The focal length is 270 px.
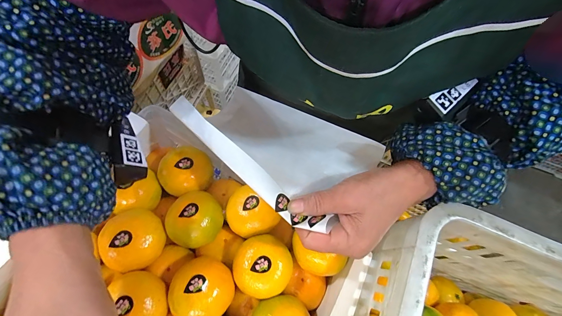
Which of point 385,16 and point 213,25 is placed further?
point 213,25

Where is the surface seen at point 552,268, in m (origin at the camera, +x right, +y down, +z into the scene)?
(0.270, 0.110, 0.271)

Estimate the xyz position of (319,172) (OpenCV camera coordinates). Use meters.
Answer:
(0.043, 0.016, 0.309)

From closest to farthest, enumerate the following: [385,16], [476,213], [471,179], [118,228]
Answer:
[385,16] < [471,179] < [476,213] < [118,228]

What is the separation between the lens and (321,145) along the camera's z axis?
1.090 feet

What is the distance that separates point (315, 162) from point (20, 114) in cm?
26.6

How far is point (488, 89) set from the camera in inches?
10.73

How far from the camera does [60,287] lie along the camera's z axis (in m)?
0.178

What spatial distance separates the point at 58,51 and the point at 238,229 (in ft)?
0.798

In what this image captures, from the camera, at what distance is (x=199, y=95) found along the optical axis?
1.131 meters

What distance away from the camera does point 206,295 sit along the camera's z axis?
0.923 feet

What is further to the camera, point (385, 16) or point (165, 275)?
point (165, 275)

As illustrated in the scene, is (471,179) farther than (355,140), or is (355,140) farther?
(355,140)

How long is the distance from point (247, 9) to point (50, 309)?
0.259 meters

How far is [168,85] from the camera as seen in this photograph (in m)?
0.908

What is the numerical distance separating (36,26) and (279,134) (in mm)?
248

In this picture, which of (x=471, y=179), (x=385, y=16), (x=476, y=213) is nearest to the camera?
(x=385, y=16)

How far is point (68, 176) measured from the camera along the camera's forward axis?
194mm

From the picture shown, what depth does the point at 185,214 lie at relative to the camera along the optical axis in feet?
1.020

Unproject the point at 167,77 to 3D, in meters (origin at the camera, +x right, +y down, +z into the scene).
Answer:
(-0.373, -0.264, 0.889)

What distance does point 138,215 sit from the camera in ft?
1.036

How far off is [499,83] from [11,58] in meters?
0.420
